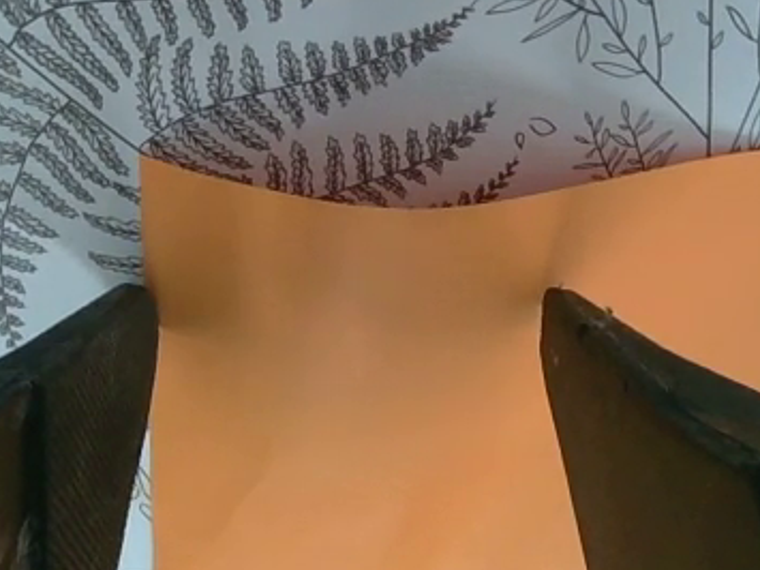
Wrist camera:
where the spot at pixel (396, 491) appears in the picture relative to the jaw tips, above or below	Below.
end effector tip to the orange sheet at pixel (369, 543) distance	7.4 cm.
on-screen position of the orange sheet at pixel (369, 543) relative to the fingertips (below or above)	Below.
